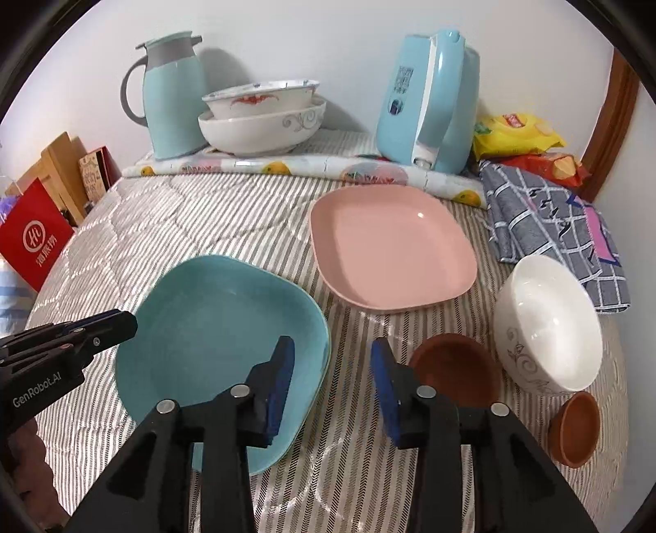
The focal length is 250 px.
distance camera to point x=347, y=392:
6.5 inches
teal plate pixel:
x=213, y=328
depth margin the pink plate near x=390, y=254 over point x=408, y=415:
6.7 inches
